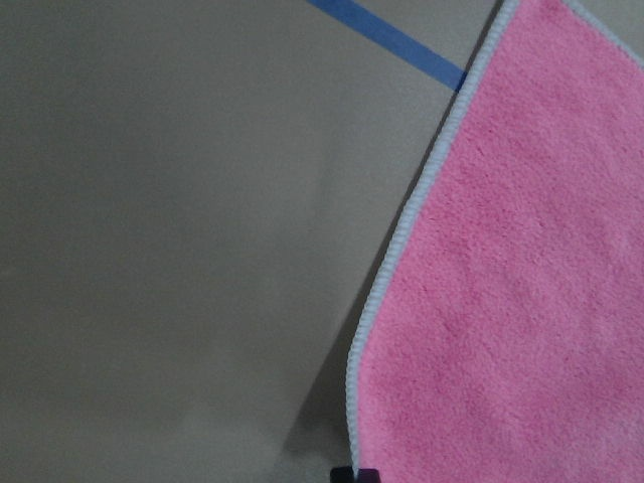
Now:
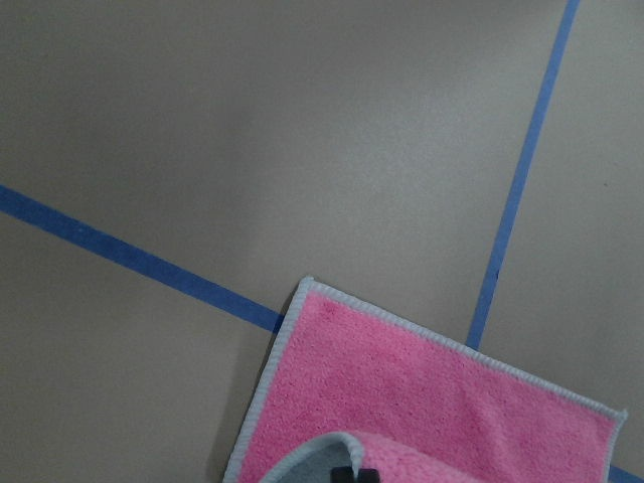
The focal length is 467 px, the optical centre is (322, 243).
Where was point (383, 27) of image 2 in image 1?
out of view
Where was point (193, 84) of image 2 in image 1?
out of view
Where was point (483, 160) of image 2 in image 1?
out of view
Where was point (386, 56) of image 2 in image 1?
out of view
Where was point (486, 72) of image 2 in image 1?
out of view
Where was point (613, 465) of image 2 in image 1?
out of view
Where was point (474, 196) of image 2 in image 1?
out of view
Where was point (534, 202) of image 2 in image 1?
out of view
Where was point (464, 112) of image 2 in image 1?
out of view
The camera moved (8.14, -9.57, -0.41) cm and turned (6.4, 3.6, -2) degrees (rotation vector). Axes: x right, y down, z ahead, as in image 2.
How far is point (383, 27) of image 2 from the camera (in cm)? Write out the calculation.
Same point in image 1: out of view, so can't triangulate
Depth: about 25.8 cm
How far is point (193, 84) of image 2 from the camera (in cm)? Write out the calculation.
Same point in image 1: out of view, so can't triangulate
Depth: about 21.9 cm
